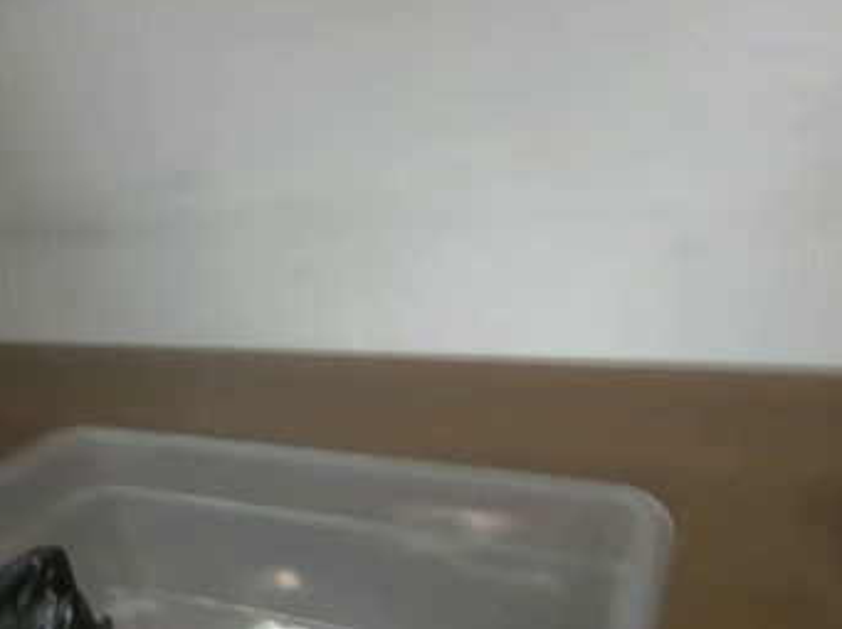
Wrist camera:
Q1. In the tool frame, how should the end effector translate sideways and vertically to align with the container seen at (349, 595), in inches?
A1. left by 2.2 / down by 8.4

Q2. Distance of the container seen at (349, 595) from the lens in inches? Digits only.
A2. 14.8

